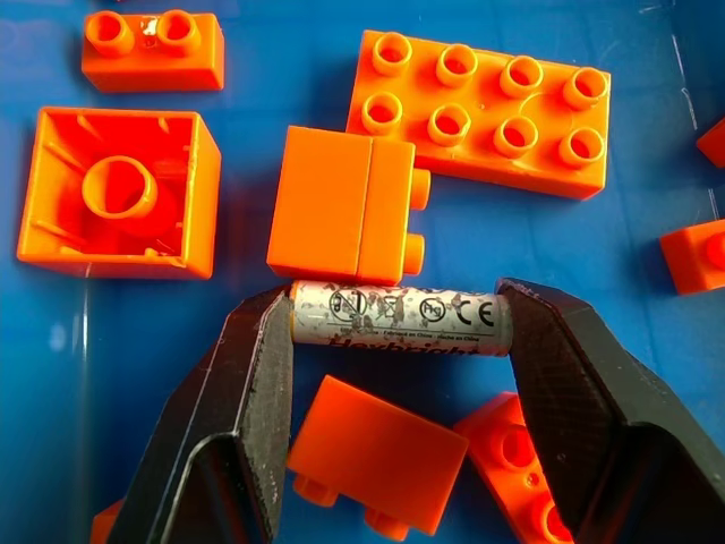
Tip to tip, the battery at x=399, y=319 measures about 1.8 inches.
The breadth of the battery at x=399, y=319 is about 0.5 inches.
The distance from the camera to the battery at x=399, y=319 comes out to 3.7 inches.
